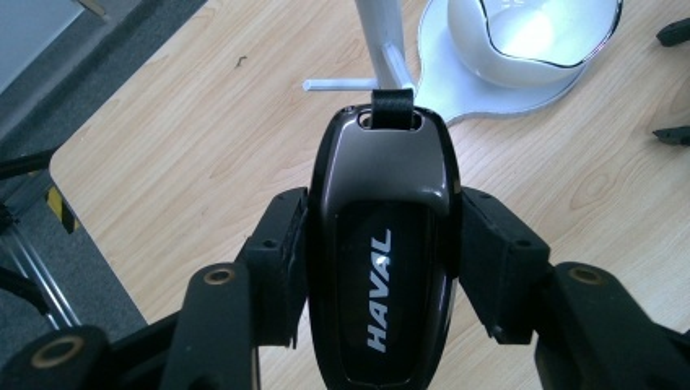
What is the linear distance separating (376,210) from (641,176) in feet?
1.14

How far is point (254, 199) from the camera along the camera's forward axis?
1.275ft

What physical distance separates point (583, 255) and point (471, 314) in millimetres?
114

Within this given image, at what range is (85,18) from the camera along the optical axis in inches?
49.49

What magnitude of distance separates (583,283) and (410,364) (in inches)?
2.09

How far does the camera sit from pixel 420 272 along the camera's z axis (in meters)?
0.09

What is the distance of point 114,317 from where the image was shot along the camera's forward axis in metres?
1.11

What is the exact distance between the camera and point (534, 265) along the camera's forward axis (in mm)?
71

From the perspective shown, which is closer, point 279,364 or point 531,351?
point 531,351

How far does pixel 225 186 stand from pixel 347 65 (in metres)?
0.19

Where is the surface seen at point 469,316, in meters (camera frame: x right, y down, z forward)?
(0.118, 0.114, 0.328)

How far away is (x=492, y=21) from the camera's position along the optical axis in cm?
35.2

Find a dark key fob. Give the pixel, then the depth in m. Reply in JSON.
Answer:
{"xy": [383, 260], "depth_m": 0.094}

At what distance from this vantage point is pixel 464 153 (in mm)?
352

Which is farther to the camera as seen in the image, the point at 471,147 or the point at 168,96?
the point at 168,96

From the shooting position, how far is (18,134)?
1274mm

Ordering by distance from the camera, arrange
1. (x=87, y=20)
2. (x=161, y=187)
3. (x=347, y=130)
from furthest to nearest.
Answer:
(x=87, y=20)
(x=161, y=187)
(x=347, y=130)

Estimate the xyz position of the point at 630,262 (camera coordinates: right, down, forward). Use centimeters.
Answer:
(25.4, 6.0, 30.9)
